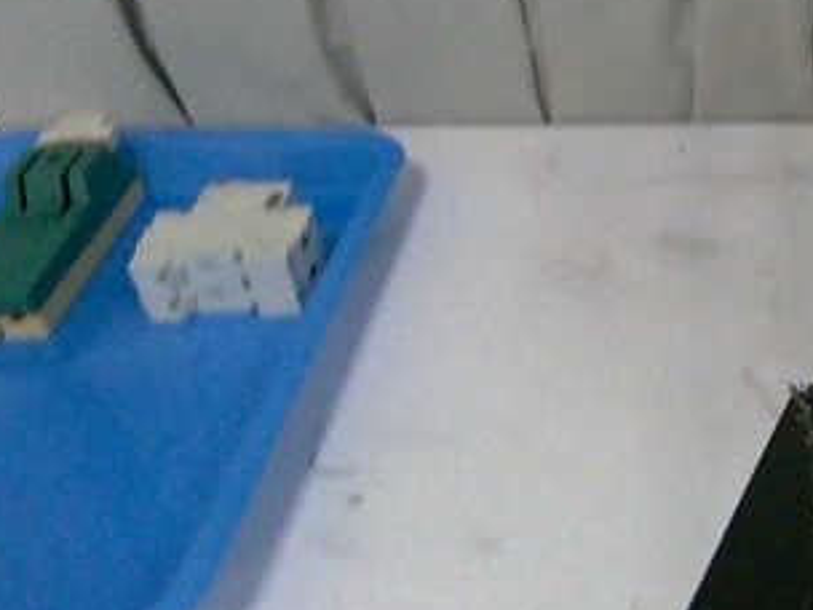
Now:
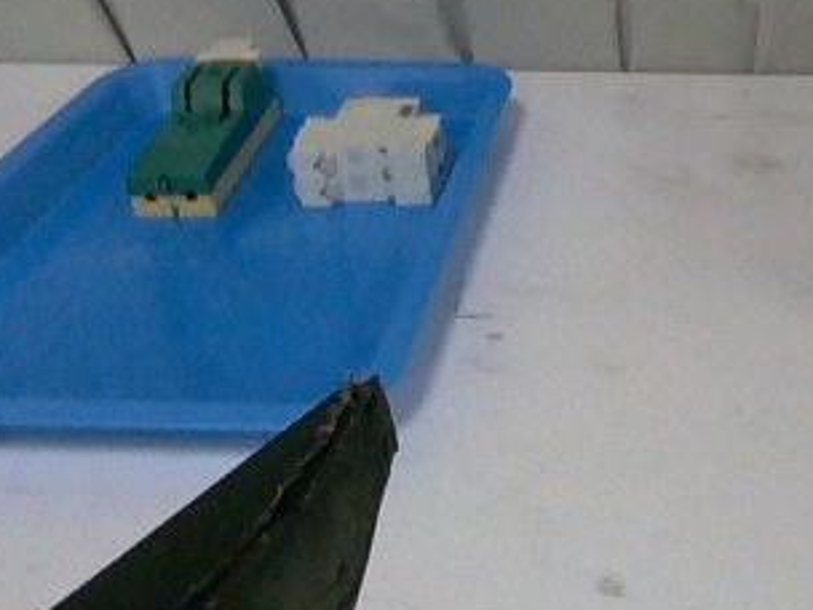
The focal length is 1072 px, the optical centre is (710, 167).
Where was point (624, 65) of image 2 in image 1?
[546, 116]
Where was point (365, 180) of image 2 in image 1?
[221, 290]
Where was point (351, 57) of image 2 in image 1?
[231, 122]
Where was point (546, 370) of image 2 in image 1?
[409, 548]
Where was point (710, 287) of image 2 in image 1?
[615, 421]
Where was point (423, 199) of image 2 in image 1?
[290, 308]
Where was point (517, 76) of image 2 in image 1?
[419, 136]
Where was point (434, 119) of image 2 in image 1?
[304, 211]
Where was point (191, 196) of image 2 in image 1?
[16, 317]
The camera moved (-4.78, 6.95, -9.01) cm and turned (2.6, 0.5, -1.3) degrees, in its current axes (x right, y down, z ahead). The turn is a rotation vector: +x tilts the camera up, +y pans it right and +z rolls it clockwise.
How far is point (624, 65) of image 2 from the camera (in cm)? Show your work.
Match in image 1: (546, 116)
Lens distortion: small
Without the rotation = (546, 116) rotated by (-2.6, -0.5, 1.3) degrees = (537, 161)
Parallax in y = 161 − 65 = 96 px
Pixels from centre = 161 − 167 = -6 px
Depth = (focal length × move down − pixels from centre × move ahead) / parallax = (1072 × 6.95 − (-6) × (-9.01)) / 96 = (7450.4 − 54.06) / 96 = 7396.34 / 96 = 77.0 cm
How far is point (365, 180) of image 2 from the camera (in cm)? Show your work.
Match in image 1: (221, 290)
Lens distortion: small
Without the rotation = (221, 290) rotated by (-2.6, -0.5, 1.3) degrees = (203, 329)
Parallax in x = 203 − 365 = -162 px
Pixels from centre = 203 − 710 = -507 px
Depth = (focal length × move right − pixels from centre × move ahead) / parallax = (1072 × (-4.78) − (-507) × (-9.01)) / (-162) = (-5124.16 − 4568.07) / (-162) = -9692.23 / (-162) = 59.8 cm
